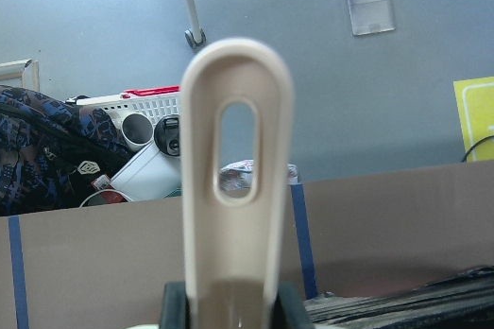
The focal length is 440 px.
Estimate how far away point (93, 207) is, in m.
0.357
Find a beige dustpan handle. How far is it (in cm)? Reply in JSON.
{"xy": [232, 235], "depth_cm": 14.5}
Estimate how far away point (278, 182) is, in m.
0.132
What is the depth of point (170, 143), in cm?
101.4
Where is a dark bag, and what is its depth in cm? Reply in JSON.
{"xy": [18, 151], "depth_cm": 97.5}
